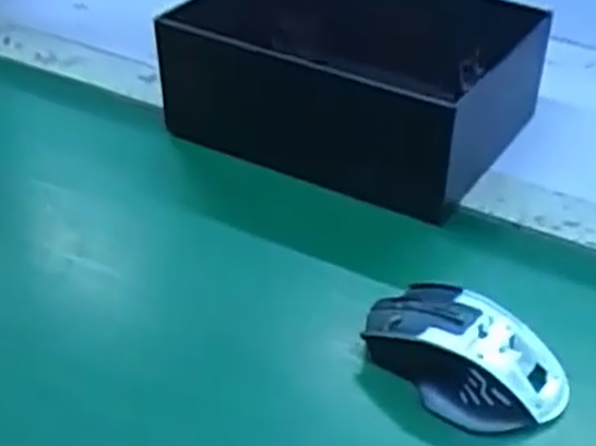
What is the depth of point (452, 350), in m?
0.454
